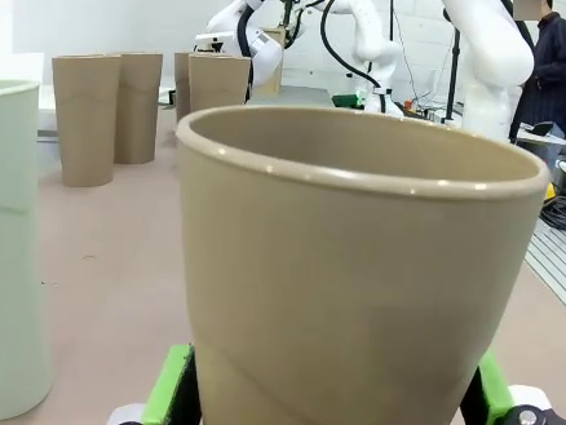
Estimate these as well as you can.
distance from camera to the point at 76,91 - 500 millimetres
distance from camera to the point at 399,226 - 60 millimetres
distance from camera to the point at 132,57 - 597 millimetres
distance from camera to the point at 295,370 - 72 millimetres
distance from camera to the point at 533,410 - 86 millimetres
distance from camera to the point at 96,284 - 339 millimetres
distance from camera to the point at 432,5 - 3233 millimetres
